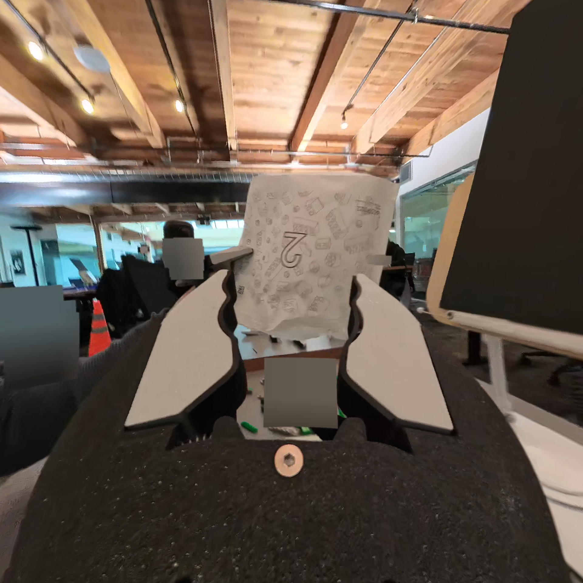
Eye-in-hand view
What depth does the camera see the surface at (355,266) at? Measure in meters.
0.249 m

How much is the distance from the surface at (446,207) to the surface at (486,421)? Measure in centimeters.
554.1 cm

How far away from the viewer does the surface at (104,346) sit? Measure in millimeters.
2186 mm

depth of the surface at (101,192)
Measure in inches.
185.5 in

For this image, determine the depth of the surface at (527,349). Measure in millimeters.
2335 mm

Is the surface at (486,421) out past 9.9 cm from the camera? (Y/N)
N

